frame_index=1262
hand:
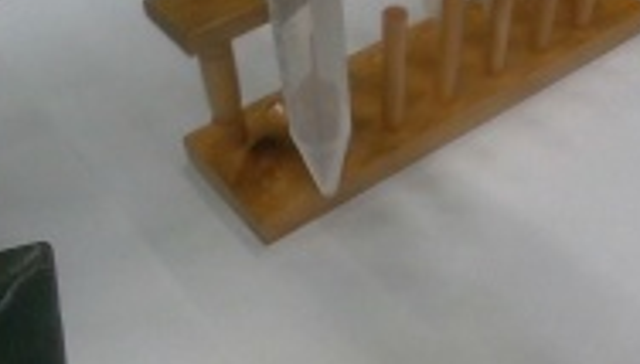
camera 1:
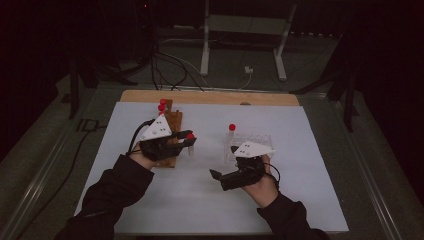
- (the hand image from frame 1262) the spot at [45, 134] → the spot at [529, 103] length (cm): 23.3
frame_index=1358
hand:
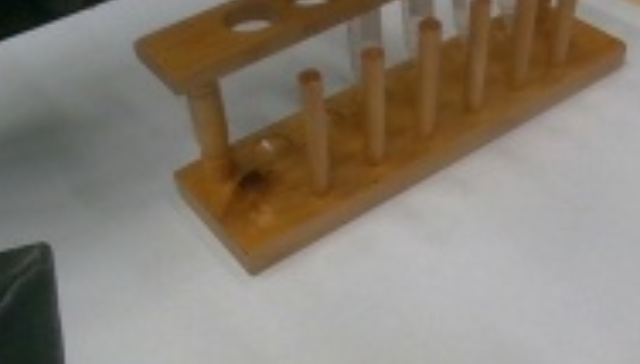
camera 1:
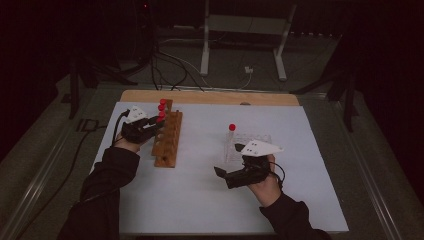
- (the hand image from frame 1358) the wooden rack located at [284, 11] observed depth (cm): 30.6
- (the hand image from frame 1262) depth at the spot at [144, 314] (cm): 28.2
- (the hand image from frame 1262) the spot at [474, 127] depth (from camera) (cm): 34.2
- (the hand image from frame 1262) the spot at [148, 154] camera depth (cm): 34.9
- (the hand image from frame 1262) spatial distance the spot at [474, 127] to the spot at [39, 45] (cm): 24.6
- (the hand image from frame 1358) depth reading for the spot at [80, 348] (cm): 29.1
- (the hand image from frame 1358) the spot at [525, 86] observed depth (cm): 36.9
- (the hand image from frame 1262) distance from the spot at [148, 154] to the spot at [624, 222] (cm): 21.2
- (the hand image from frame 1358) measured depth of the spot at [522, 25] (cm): 34.8
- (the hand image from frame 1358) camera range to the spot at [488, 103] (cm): 36.2
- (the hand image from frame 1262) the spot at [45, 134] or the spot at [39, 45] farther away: spot at [39, 45]
